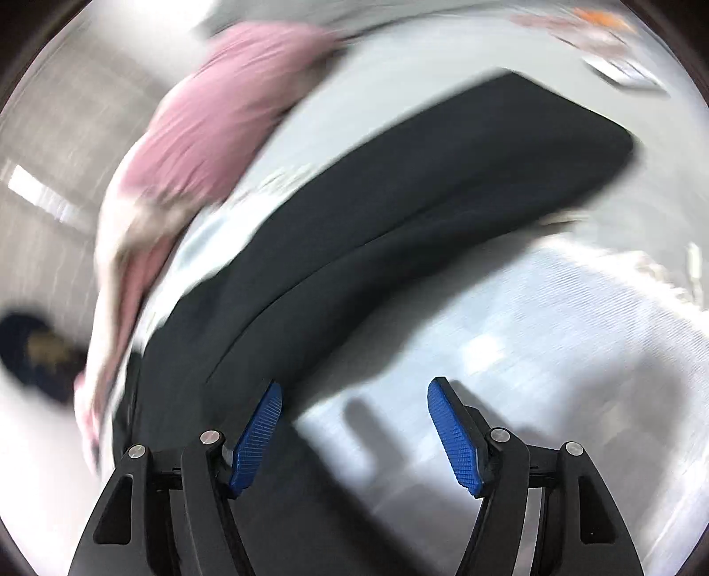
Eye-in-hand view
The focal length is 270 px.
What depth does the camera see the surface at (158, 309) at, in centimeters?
About 37.7 cm.
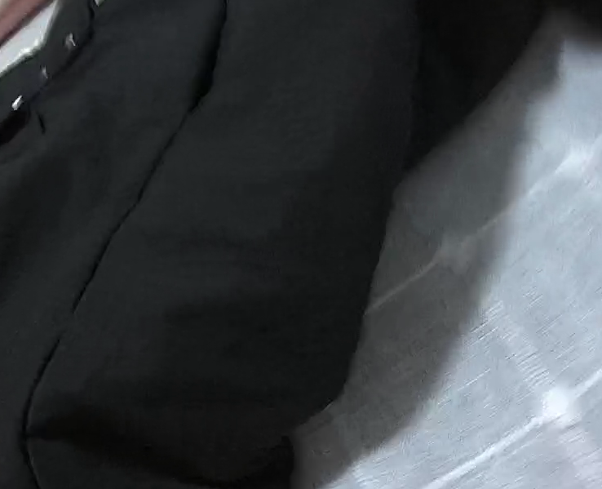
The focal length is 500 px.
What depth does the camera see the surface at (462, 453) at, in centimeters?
About 15.0 cm.
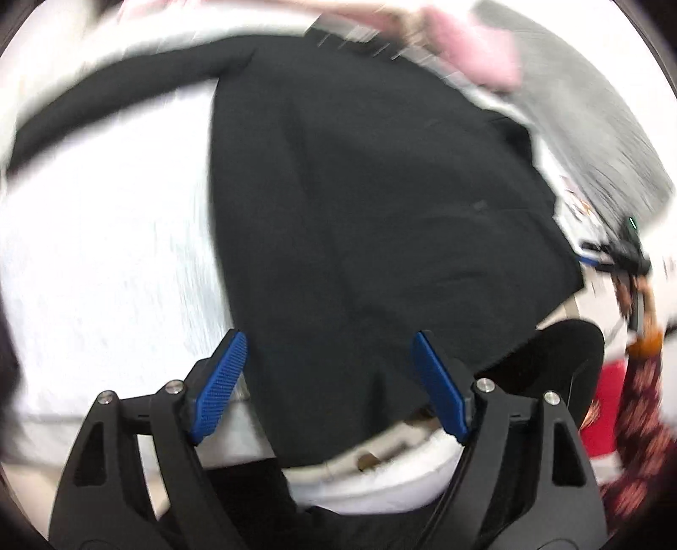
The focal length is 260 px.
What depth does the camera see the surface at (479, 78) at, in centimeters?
About 66.0 cm.
